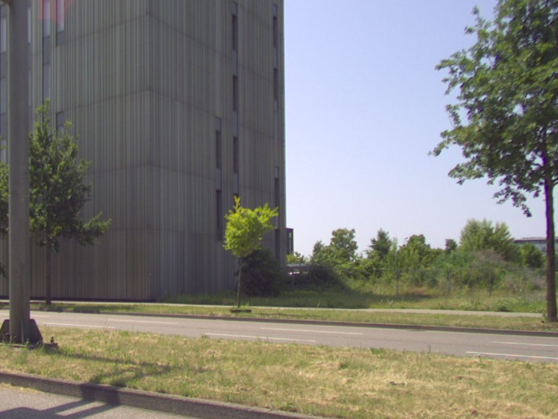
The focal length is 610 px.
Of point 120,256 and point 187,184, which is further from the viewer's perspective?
point 187,184

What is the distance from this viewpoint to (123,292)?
112ft

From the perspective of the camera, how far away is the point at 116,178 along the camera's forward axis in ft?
116

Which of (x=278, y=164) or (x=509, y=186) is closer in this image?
(x=509, y=186)

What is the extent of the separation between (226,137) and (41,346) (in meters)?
34.4

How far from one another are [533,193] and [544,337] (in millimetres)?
4903

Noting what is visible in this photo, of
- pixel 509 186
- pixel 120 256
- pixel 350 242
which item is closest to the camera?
pixel 509 186

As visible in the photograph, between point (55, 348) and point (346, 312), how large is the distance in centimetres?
1727

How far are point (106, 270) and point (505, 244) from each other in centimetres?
6082

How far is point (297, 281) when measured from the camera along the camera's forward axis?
4447 cm

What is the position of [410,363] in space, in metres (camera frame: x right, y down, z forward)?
(1.55, 1.84, 7.75)

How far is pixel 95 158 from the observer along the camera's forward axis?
36.2 m

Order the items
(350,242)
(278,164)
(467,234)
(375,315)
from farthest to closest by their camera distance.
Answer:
(467,234), (350,242), (278,164), (375,315)

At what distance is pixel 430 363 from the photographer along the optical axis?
26.6 feet

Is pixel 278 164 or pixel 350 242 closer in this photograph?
pixel 278 164

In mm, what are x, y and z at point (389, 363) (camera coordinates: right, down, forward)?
(1365, 1913, 8089)

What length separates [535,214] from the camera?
20.6m

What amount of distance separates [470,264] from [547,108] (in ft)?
105

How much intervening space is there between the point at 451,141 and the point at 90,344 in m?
15.5

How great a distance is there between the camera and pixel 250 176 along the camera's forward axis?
148ft

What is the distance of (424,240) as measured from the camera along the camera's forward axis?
8252 centimetres

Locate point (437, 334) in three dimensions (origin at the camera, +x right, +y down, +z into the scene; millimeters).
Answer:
(4047, 3205, 16910)

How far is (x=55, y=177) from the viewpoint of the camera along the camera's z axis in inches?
1072
